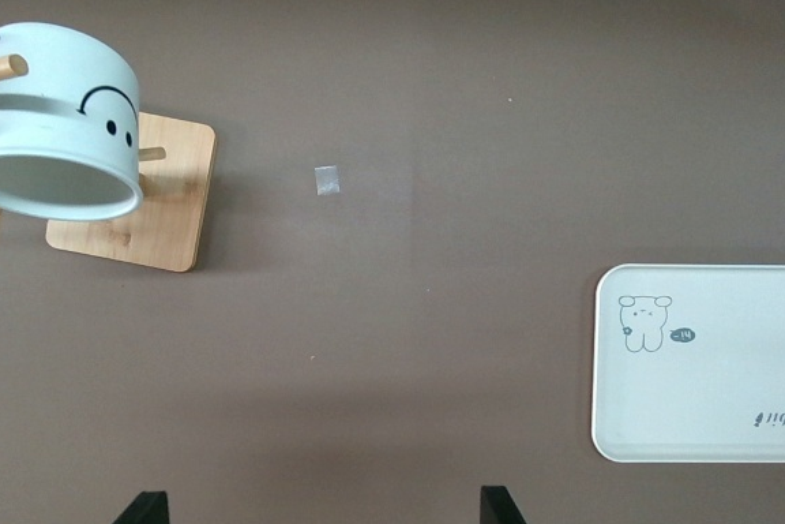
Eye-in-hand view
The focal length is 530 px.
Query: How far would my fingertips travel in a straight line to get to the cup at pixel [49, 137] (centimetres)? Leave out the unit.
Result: 24.6
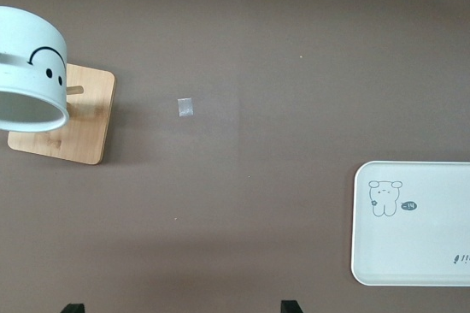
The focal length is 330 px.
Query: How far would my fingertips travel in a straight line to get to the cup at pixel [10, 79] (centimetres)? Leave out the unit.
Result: 24.3
